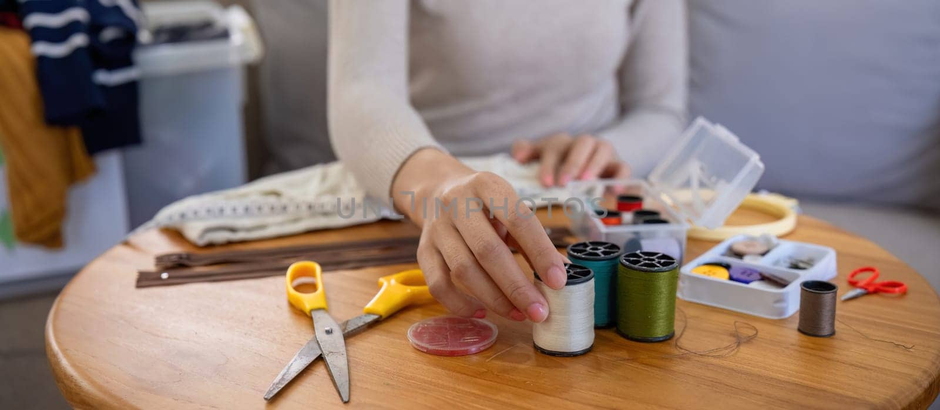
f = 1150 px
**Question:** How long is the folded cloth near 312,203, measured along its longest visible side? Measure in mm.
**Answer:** 378mm

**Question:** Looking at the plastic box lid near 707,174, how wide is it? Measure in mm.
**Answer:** 81mm

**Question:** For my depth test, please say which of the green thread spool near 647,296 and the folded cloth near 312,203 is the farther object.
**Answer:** the folded cloth

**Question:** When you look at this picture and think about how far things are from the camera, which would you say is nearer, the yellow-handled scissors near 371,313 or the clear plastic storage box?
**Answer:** the yellow-handled scissors

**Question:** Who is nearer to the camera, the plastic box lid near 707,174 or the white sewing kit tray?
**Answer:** the white sewing kit tray

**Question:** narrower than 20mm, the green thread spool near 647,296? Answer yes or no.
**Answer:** no

